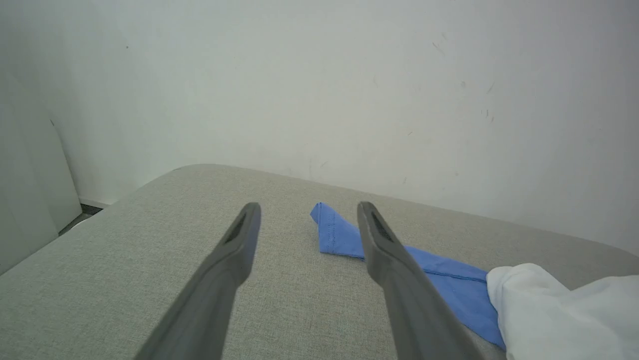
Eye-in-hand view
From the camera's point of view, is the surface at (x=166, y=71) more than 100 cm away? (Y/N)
N.
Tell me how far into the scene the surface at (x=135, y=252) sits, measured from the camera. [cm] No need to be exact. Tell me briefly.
Close to 29 cm.
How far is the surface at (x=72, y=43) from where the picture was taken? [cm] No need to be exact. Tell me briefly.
Roughly 64 cm from the viewpoint.
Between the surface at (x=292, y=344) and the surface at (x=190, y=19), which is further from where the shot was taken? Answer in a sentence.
The surface at (x=190, y=19) is the more distant one.
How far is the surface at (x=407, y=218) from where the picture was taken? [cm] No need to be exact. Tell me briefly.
44 cm.
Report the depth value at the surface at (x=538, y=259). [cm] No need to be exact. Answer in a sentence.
It's 38 cm away.
